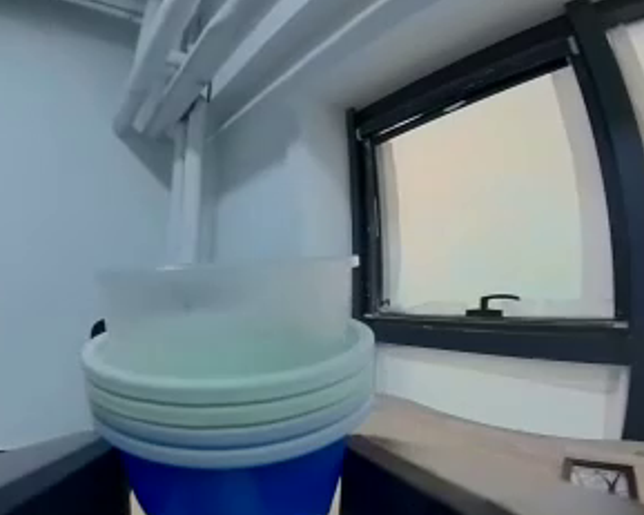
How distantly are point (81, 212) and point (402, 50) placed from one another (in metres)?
1.72

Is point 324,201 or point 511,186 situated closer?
point 511,186

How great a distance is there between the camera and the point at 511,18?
0.87m

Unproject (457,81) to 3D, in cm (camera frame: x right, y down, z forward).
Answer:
(48.1, -58.7, 108.5)

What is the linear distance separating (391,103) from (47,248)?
1.80 m

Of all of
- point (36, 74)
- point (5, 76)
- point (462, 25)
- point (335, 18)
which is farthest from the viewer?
point (36, 74)

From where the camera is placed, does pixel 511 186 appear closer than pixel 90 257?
Yes

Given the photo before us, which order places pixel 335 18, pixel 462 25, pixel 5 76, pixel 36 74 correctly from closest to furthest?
pixel 462 25, pixel 335 18, pixel 5 76, pixel 36 74

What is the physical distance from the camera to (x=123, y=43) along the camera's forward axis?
1758mm

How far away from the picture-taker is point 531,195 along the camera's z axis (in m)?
0.98

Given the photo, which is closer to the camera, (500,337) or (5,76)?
(500,337)

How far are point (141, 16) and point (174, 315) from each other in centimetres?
236.8

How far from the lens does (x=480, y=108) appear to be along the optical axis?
3.546 ft

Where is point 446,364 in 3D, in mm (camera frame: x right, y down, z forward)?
(423, 348, 1105)

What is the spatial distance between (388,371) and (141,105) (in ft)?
5.70

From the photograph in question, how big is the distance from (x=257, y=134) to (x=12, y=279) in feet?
4.80

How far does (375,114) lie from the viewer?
135.5 centimetres

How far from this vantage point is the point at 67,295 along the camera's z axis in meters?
1.45

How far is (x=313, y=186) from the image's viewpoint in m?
1.24

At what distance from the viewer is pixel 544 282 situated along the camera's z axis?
0.94 meters

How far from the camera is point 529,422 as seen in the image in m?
0.89

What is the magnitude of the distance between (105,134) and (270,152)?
1.11m

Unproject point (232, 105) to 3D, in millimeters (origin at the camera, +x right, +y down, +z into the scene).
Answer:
(-447, -817, 1665)
